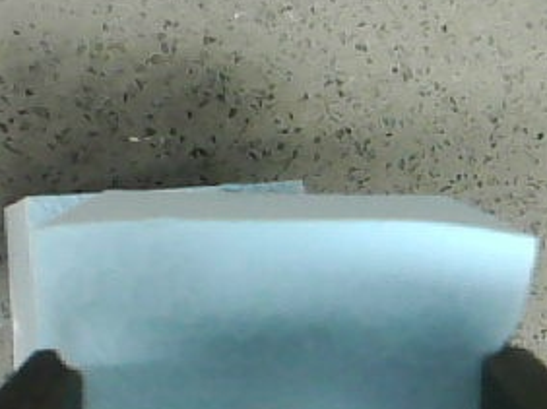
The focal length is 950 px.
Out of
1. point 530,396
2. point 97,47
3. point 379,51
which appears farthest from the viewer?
point 379,51

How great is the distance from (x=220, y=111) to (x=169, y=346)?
6.21 inches

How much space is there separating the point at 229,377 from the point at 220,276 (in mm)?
12

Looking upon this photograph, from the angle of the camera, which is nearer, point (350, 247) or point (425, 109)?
point (350, 247)

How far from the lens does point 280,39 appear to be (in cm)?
27.1

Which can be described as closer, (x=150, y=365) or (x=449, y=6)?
(x=150, y=365)

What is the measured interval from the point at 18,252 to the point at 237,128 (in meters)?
0.072

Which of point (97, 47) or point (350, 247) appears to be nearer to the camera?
point (350, 247)

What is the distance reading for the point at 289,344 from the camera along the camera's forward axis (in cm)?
11.3

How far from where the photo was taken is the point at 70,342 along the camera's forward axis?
0.111 meters

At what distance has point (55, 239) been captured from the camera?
4.26 inches

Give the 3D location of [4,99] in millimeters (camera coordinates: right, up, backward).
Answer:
(-69, 27, -245)

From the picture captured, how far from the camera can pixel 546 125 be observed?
29.9 centimetres

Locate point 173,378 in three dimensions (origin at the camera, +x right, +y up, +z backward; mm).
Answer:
(-12, -21, -112)

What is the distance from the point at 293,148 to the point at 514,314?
0.527 ft

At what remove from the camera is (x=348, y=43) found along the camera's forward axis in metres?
0.278

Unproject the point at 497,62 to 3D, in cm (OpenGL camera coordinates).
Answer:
(7.0, 4.4, -29.5)

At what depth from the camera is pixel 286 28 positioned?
10.70 inches

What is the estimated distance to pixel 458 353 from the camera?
0.375 feet

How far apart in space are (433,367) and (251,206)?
30 millimetres

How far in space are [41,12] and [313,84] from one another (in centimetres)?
7.8

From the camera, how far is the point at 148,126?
25.6 centimetres

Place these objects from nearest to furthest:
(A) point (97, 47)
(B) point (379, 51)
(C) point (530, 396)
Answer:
(C) point (530, 396) < (A) point (97, 47) < (B) point (379, 51)
